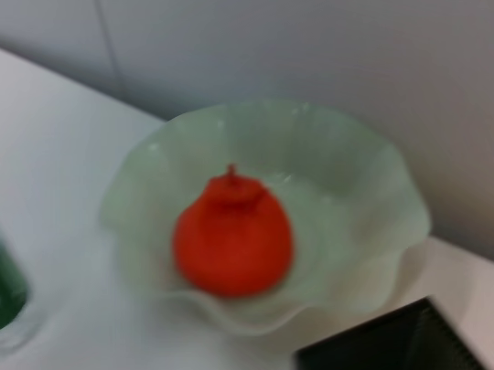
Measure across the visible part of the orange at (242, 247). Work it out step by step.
True size: about 7.9 cm
Edges: (192, 204), (280, 280)
Size in the image = sqrt((280 - 192)^2 + (280 - 204)^2) = 116 px
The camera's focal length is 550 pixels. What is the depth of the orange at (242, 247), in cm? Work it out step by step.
Depth = focal length * true size / size in the image = 550 * 7.9 / 116 = 37.5 cm
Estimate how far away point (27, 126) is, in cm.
54.9
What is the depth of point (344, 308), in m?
0.332
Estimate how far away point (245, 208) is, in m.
0.372
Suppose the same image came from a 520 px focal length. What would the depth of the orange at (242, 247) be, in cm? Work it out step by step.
Depth = focal length * true size / size in the image = 520 * 7.9 / 116 = 35.4 cm
